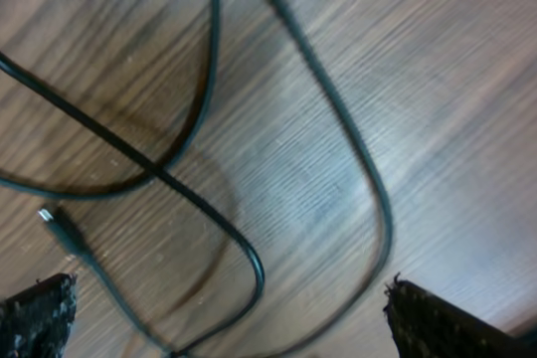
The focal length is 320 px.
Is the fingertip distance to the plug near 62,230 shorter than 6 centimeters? No
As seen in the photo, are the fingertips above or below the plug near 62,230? Below
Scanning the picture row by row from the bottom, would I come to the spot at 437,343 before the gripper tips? Yes
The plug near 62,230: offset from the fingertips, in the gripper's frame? Left: 9.0 centimeters, then down: 2.5 centimeters, then forward: 6.8 centimeters
